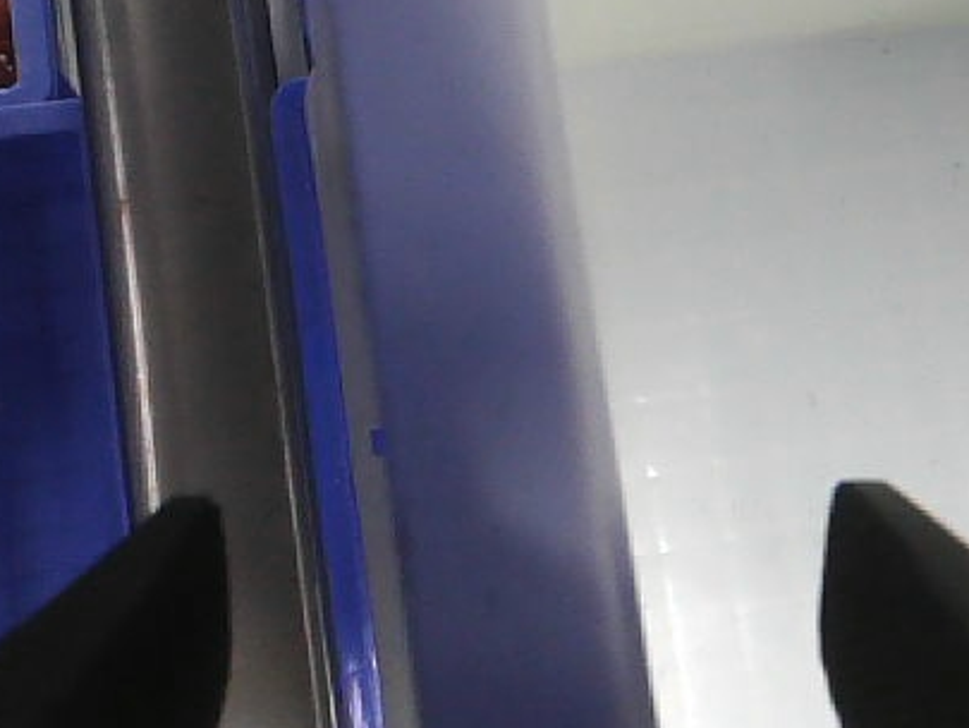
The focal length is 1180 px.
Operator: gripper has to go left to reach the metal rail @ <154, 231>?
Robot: Yes
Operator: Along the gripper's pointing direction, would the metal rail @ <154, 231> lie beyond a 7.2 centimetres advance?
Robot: Yes
